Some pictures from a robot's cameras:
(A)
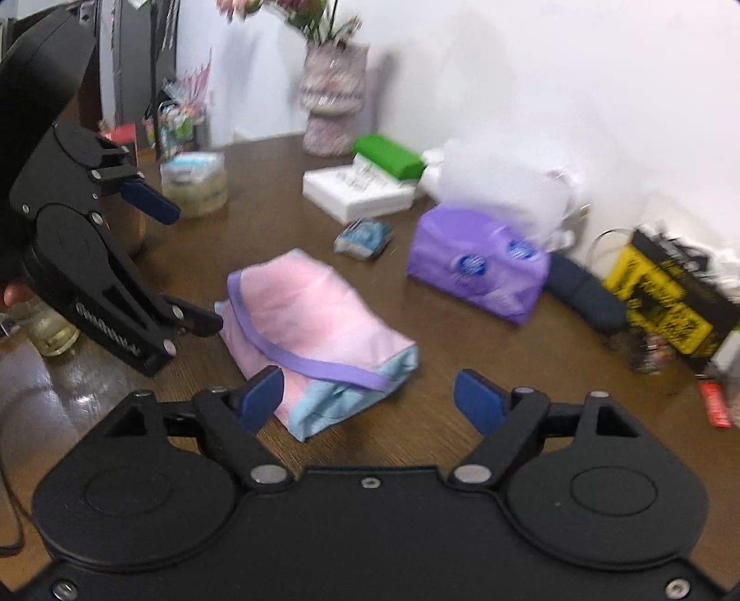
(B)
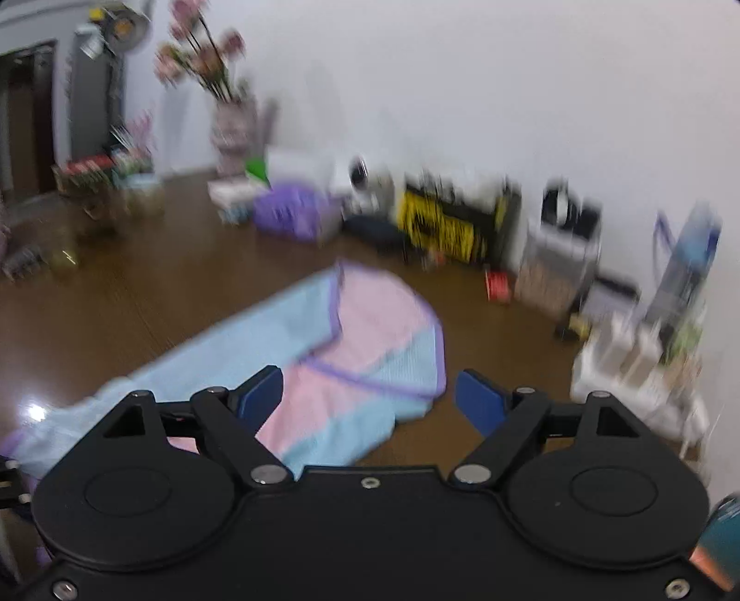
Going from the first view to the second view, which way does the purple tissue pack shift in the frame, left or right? left
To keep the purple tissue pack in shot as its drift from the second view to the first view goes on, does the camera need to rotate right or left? right
